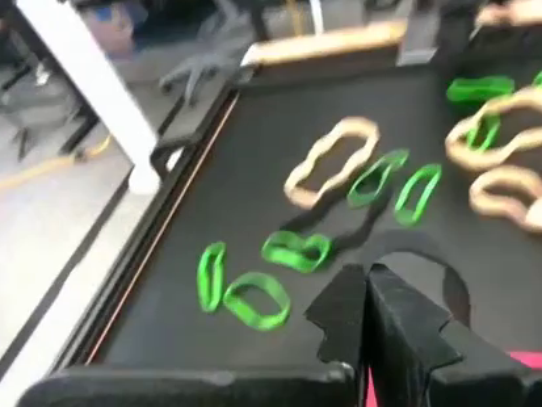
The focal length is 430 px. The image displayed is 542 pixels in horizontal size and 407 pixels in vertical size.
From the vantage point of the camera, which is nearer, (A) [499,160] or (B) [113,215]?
(A) [499,160]

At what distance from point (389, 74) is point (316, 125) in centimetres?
14.1

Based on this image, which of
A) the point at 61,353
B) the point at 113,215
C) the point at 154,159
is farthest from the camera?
the point at 113,215

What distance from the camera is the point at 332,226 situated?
44.7 cm

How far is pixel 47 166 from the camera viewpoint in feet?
9.171

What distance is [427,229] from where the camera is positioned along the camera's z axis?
401mm

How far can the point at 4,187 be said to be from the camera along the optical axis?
279.5 centimetres

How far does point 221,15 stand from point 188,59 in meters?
0.513

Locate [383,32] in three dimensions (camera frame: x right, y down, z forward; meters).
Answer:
(0.190, -0.289, 0.699)

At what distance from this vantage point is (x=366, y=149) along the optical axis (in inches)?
19.96

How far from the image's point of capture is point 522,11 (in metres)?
0.595

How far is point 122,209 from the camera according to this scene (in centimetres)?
220.9

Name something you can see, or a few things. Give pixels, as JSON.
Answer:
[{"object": "black rubber band", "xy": [433, 269]}]

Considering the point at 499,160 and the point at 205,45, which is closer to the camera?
the point at 499,160

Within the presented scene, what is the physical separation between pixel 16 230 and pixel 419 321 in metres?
2.707

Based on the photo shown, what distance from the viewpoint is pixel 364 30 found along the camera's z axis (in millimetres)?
730

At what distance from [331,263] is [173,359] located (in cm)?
17.3

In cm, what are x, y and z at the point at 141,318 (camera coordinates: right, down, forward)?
(-13.4, 12.1, 46.3)
